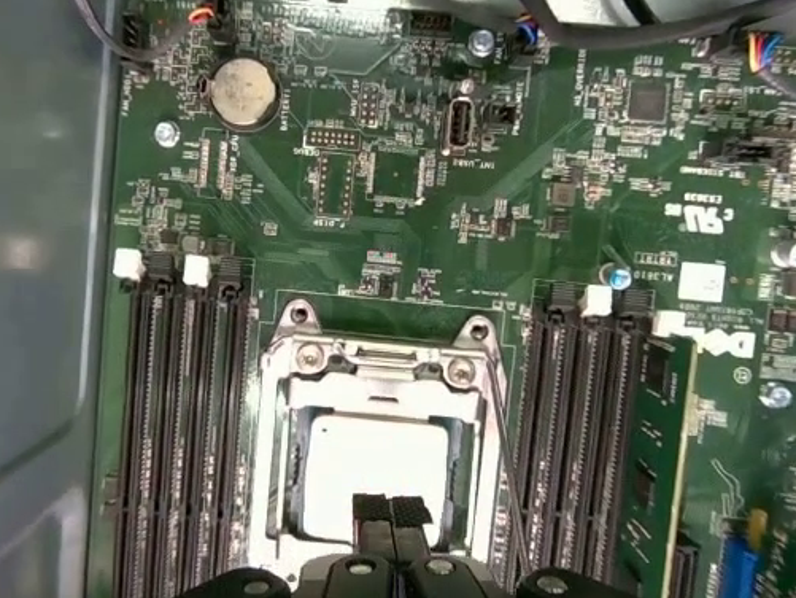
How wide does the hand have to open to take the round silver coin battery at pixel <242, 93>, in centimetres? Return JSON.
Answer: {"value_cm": 2.0}
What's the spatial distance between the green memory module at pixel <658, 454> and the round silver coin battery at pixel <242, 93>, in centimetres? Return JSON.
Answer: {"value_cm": 15.7}
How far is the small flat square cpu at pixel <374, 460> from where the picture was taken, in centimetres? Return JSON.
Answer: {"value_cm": 19.0}
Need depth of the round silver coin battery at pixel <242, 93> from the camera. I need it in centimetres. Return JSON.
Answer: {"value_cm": 18.9}
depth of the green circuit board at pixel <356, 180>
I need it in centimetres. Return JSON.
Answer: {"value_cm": 19.5}
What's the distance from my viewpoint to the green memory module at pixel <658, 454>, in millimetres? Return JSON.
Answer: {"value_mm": 172}
